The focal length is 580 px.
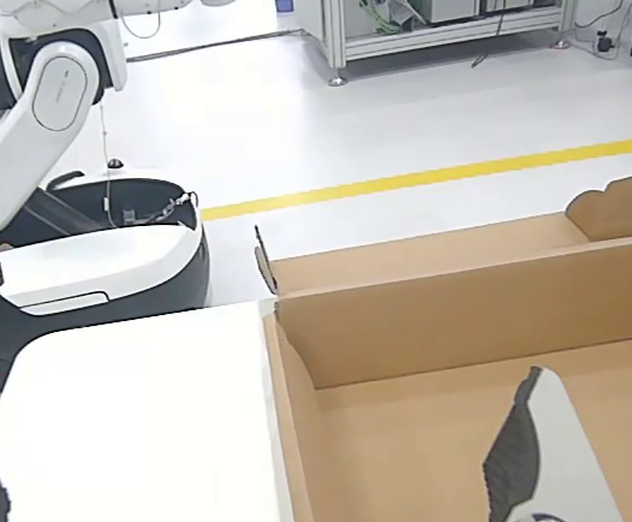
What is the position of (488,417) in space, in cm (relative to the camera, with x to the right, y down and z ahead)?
(10.2, 9.3, 34.9)

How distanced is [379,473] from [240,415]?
0.331 ft

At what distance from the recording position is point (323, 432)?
0.339 m

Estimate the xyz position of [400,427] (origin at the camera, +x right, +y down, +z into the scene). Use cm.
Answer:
(5.1, 9.9, 34.5)

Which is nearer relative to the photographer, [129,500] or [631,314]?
[129,500]

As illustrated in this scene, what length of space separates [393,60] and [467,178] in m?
1.350

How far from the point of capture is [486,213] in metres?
1.963

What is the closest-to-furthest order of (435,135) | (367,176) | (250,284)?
(250,284)
(367,176)
(435,135)

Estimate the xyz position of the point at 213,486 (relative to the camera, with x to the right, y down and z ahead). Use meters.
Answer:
(-0.059, 0.133, 0.324)

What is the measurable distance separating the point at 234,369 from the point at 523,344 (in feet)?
0.631

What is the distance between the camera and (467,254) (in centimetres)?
60.1

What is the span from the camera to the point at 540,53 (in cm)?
312.5

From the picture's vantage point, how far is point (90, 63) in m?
1.200

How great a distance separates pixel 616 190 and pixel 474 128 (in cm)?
204.2

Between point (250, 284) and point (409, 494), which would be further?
point (250, 284)

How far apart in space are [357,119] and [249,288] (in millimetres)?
1227

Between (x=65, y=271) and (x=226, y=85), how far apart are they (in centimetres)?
216.8

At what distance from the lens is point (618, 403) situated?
13.92 inches

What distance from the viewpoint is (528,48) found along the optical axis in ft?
10.499

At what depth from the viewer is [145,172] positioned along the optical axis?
1635 mm

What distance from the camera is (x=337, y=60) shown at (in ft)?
10.072

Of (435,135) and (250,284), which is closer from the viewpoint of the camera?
(250,284)

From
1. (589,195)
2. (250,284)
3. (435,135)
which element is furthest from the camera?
(435,135)
